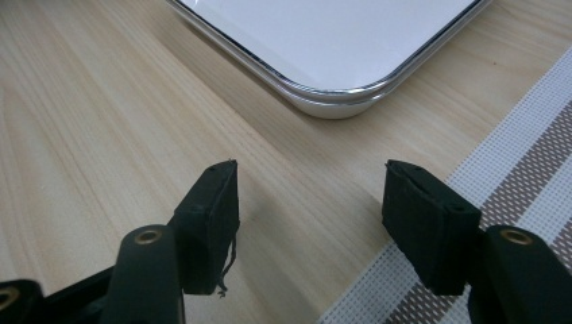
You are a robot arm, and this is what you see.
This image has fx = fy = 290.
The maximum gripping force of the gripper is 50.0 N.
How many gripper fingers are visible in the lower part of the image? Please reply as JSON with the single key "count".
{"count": 2}
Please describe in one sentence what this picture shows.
The picture shows two dark gripper fingers above a light wood-grain tabletop, with a shiny-rimmed tray ahead of them and a striped woven placemat to the right.
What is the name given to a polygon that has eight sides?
A polygon that has eight sides is called an octagon.
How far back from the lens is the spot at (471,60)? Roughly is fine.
That's 14 cm.
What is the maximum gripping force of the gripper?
50.0 N
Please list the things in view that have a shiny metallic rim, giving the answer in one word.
Tray
